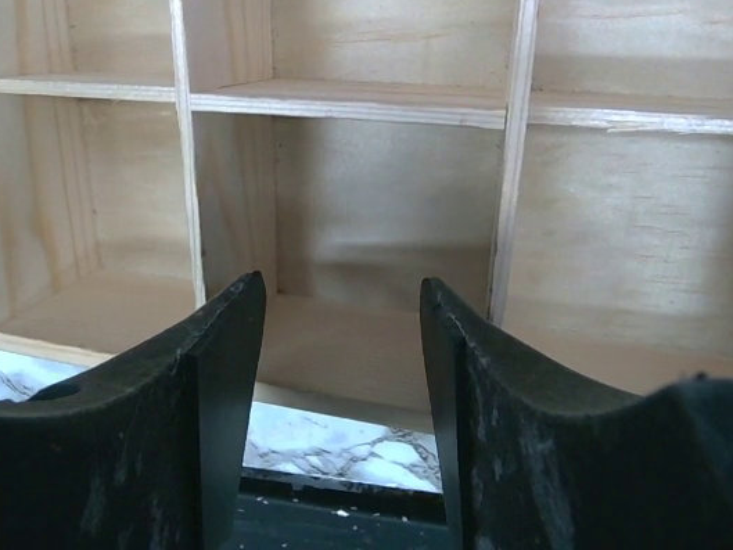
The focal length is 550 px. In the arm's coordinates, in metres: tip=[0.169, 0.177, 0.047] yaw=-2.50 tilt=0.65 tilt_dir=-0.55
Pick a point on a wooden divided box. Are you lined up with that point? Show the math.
Wooden divided box: pixel (521, 93)
Where the gripper would land if lowered straight down: (374, 250)
Gap right in the picture ≈ 0.045 m
Gap up in the picture ≈ 0.054 m
Picture right, in the arm's axes = (cos(yaw), sin(yaw)) = (cos(-2.50), sin(-2.50)) = (-0.801, -0.598)
Picture up, in the arm's axes = (-sin(yaw), cos(yaw)) = (0.598, -0.801)
Move = gap right × picture right + gap up × picture up = 0.045 × (-0.801, -0.598) + 0.054 × (0.598, -0.801) = (-0.004, -0.070) m
New position = tip + move = (0.169, 0.177) + (-0.004, -0.070) = (0.165, 0.107) m
Distance to move = √((-0.004)² + (-0.070)²) = 0.070 m
Lined up (within 0.02 m)? 0.070 ≥ 0.02, so no
